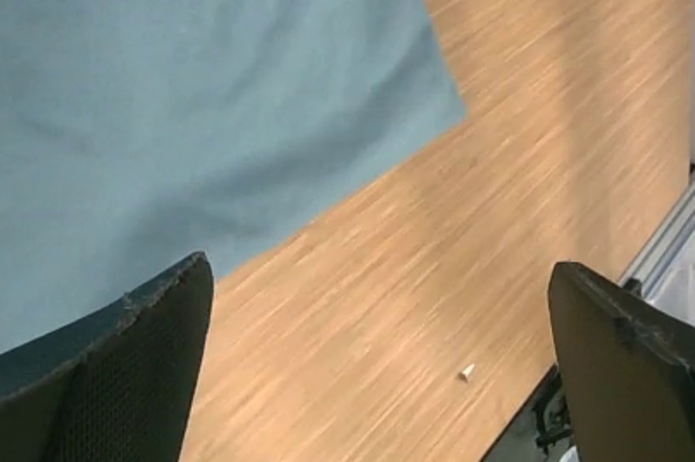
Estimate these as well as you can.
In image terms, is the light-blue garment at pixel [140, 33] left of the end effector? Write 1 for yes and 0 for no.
1
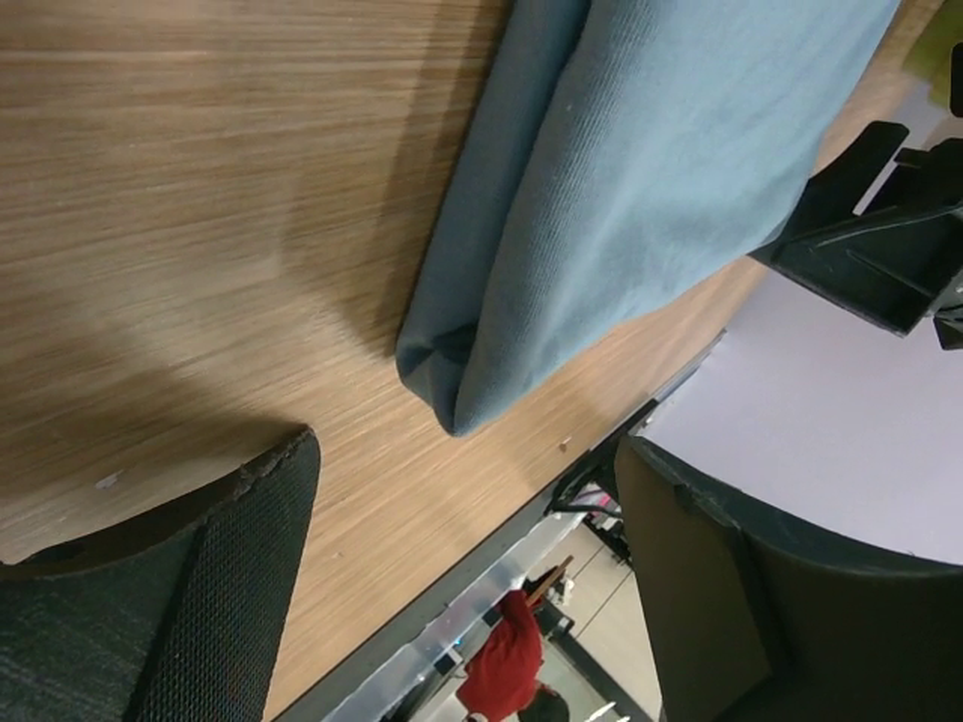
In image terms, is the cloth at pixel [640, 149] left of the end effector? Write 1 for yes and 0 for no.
0
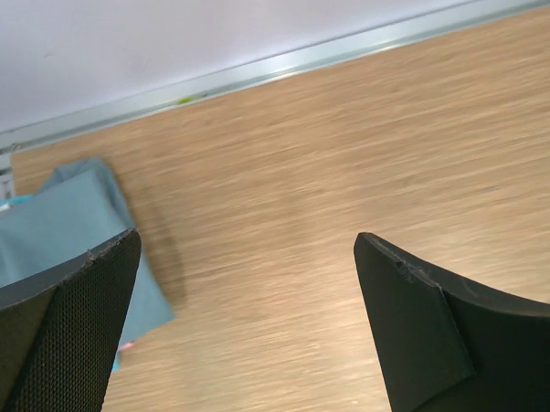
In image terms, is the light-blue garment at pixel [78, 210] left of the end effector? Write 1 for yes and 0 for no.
1
